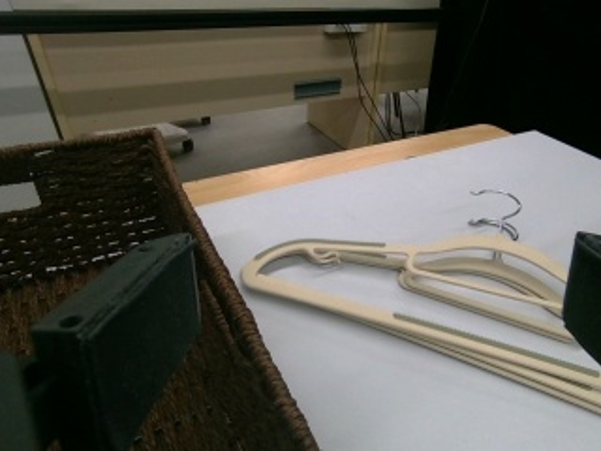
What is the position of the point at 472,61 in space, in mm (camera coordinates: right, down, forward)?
(603, -577, 1372)

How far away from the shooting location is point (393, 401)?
27.0cm

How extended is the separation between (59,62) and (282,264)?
120.1cm

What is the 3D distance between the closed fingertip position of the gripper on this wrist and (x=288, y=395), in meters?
0.06

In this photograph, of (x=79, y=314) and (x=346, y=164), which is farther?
(x=346, y=164)

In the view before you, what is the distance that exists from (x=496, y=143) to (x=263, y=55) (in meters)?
1.06

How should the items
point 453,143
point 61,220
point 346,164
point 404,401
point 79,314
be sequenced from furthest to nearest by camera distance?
point 453,143, point 346,164, point 61,220, point 404,401, point 79,314

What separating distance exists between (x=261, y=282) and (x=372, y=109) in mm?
1572

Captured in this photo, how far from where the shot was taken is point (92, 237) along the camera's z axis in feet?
1.20

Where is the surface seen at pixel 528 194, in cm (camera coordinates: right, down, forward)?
(29.5, -4.0, 50.0)

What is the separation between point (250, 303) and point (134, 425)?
27.7 centimetres

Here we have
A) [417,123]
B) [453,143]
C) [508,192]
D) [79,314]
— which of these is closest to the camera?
[79,314]

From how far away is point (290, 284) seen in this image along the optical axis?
14.06 inches

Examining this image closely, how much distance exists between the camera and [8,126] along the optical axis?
4.008 ft

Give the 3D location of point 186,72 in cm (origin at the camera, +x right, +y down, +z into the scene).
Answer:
(-37.6, -51.3, 140.0)

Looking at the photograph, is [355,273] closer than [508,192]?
Yes

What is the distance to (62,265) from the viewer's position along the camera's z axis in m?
0.36

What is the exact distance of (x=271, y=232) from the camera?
43.1 cm

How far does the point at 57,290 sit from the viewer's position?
13.85 inches

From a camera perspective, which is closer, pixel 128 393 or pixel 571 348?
pixel 128 393

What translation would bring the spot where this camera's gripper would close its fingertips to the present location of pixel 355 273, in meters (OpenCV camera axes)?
(0.032, 0.037, 0.266)

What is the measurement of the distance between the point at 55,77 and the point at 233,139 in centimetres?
91.4

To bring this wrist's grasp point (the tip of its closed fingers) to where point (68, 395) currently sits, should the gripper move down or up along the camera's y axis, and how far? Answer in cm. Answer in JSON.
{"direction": "down", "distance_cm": 1.7}

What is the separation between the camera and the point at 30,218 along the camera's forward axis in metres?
0.34

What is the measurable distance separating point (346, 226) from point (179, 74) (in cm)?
116.8

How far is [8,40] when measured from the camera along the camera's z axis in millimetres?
1122

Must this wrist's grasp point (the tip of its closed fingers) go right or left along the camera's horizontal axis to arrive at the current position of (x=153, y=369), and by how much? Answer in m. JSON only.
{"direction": "left", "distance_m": 0.047}
